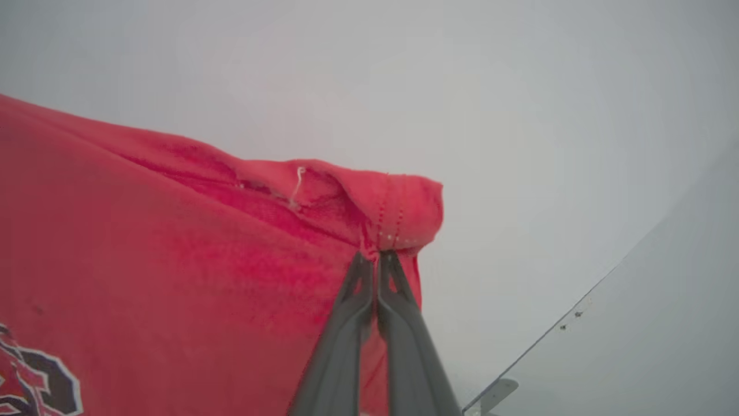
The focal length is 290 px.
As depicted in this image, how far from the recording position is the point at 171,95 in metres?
0.33

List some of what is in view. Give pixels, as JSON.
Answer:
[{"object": "garment", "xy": [174, 242]}]
